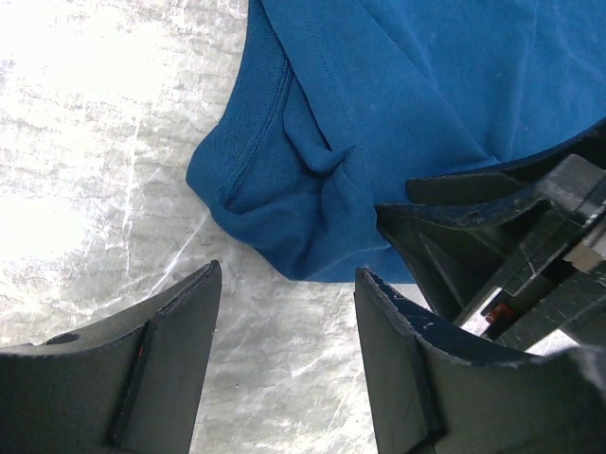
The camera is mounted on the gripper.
Which of the spot at column 133, row 377 or the spot at column 424, row 173 is the shorter distance from the camera?
[a] the spot at column 424, row 173 [b] the spot at column 133, row 377
Answer:
[b]
Could you estimate how far the spot at column 158, row 163 is from the camera?
[a] 36.3 centimetres [b] 18.9 centimetres [c] 5.2 centimetres [d] 9.9 centimetres
Answer:
[b]
Looking at this photo, would you say the spot at column 513, row 410 is nearer to the camera than the spot at column 251, row 401?
[a] No [b] Yes
Answer:
[b]
Estimate the camera's range to the spot at column 55, row 286.
[a] 18.2 centimetres [b] 9.3 centimetres [c] 35.7 centimetres
Answer:
[a]
So is the spot at column 563, row 174 further from the camera than 20 centimetres, would you say?
[a] Yes [b] No
Answer:
[b]
For the log: distance between the spot at column 513, row 410 and the spot at column 563, row 174?
[a] 9.2 centimetres [b] 5.2 centimetres
Answer:
[a]
Measure the spot at column 158, row 163 to the spot at column 424, row 173, straight line.
[a] 16.6 centimetres [b] 24.7 centimetres [c] 7.5 centimetres [d] 11.1 centimetres
Answer:
[a]
